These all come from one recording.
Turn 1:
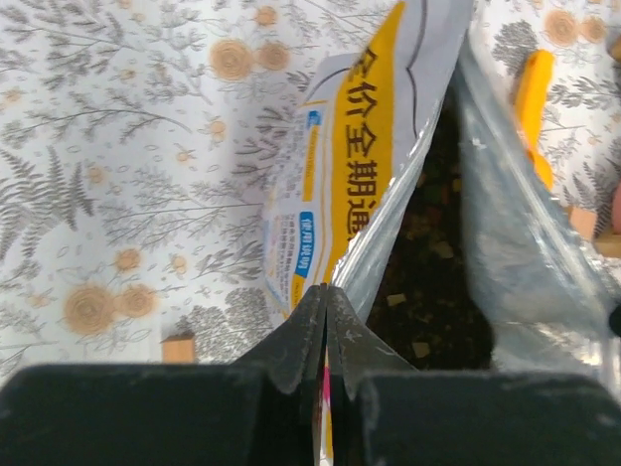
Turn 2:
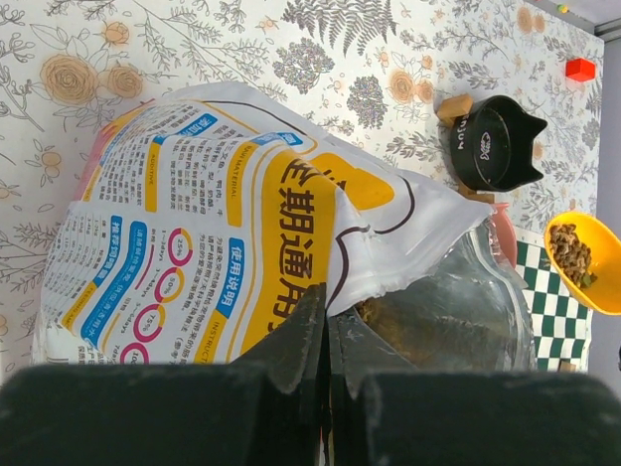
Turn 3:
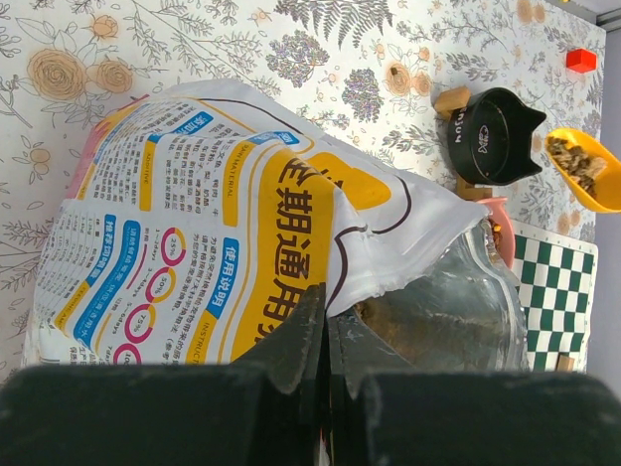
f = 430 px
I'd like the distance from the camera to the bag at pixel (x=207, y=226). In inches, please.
7.6 inches.
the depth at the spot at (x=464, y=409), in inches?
1.2 inches.
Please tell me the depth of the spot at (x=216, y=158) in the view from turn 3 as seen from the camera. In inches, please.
7.6 inches.
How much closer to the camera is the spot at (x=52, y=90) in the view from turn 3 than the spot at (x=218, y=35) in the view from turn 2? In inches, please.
2.6 inches.
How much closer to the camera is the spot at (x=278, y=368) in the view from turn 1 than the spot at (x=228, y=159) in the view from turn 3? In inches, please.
4.4 inches.
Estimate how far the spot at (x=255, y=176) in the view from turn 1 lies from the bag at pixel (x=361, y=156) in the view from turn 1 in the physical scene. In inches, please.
9.9 inches.
